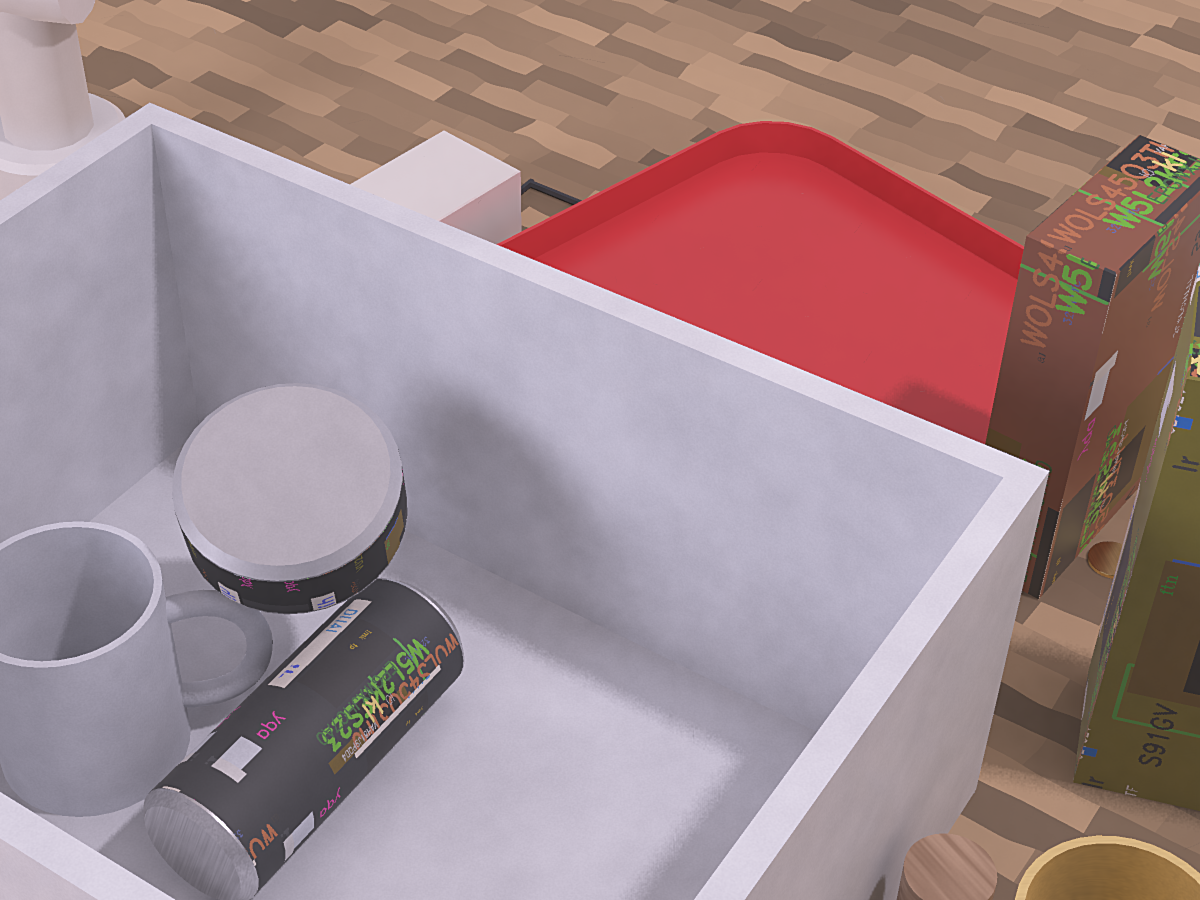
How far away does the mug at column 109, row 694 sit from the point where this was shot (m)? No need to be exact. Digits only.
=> 0.72
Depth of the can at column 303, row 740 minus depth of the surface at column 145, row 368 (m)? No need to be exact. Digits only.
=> -0.14
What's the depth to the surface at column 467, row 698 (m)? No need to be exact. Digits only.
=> 0.80
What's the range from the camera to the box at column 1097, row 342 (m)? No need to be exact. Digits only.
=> 0.76
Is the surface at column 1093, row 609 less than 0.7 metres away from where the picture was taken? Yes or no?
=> No.
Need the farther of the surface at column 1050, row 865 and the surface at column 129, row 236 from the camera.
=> surface at column 129, row 236
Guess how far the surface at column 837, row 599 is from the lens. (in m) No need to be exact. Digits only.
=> 0.74
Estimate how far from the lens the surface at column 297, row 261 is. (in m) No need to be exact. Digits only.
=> 0.81
